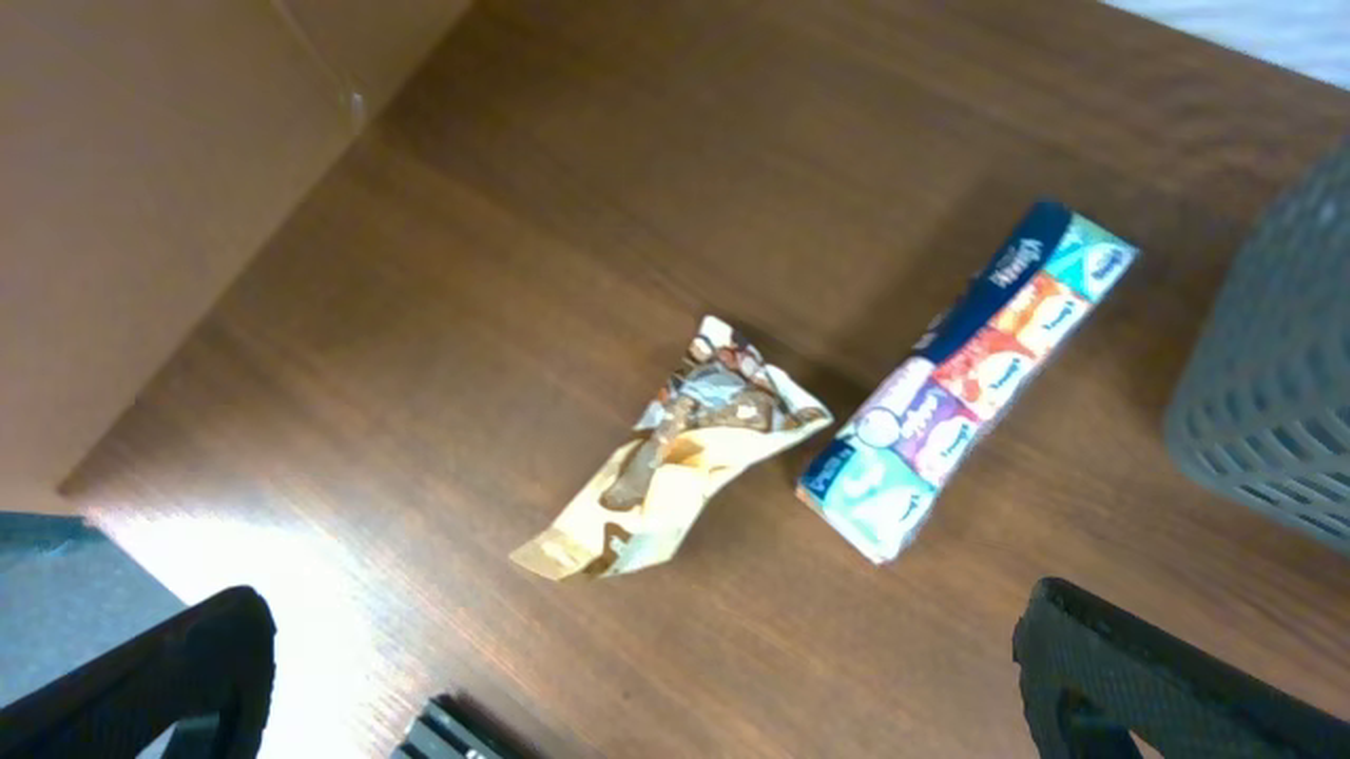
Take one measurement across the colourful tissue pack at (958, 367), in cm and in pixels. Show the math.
Physical span ~ 6.7 cm
Edges: (922, 337), (1007, 407)
Span in pixels = sqrt((1007 - 922)**2 + (407 - 337)**2) = 110 px
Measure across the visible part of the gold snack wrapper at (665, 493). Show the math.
Physical span ~ 17.4 cm
Edges: (599, 576), (771, 365)
Span in pixels = sqrt((771 - 599)**2 + (576 - 365)**2) = 272 px
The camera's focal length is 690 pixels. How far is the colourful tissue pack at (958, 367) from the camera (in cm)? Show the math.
Distance = focal length * physical span / span in pixels = 690 * 6.7 / 110 = 42.0 cm
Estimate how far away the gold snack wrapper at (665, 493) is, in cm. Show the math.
Distance = focal length * physical span / span in pixels = 690 * 17.4 / 272 = 44.1 cm
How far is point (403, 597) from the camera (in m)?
0.48
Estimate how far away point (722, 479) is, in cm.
46.2
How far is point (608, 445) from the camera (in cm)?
49.8
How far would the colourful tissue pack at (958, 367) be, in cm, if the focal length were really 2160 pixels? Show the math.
Distance = focal length * physical span / span in pixels = 2160 * 6.7 / 110 = 131.6 cm
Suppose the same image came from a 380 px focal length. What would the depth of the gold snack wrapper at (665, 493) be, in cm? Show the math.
Distance = focal length * physical span / span in pixels = 380 * 17.4 / 272 = 24.3 cm
